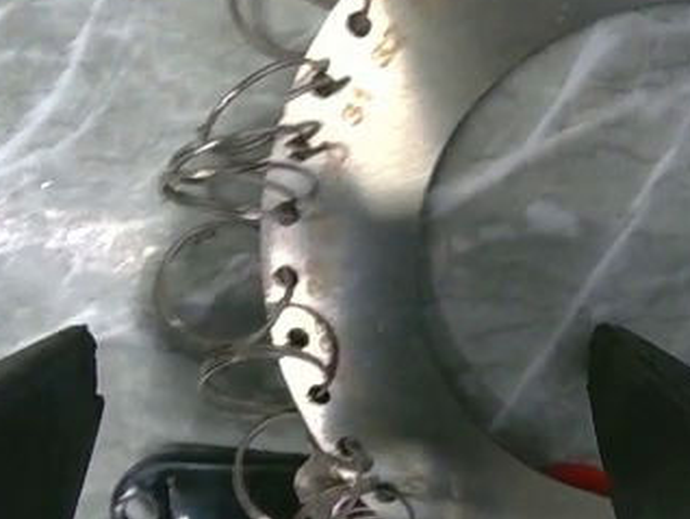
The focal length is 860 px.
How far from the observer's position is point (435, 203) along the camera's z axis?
147 millimetres

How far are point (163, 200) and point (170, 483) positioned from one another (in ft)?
0.187

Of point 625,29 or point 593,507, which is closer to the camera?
point 625,29

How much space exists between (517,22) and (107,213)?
8.0cm

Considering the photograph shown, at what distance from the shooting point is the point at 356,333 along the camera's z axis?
0.156 m

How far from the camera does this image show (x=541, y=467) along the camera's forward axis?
0.159m

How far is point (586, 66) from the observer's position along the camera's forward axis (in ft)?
0.445

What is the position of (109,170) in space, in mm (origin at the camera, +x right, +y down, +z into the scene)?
(-42, -16, 155)

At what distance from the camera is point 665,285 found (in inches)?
5.70

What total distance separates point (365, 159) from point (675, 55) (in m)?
0.053

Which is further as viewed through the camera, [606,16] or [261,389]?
[261,389]

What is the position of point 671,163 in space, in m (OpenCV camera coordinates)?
(0.054, -0.016, 0.138)

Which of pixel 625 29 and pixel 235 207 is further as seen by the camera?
pixel 235 207

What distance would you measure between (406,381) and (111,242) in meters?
0.060

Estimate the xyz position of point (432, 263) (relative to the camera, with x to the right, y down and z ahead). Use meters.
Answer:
(0.016, 0.001, 0.150)

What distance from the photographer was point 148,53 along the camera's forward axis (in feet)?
0.481

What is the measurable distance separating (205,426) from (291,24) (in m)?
0.079

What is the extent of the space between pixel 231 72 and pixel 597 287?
0.073 metres

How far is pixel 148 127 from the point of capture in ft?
0.495

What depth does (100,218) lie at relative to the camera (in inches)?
6.22

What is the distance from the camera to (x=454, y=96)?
13.9 centimetres
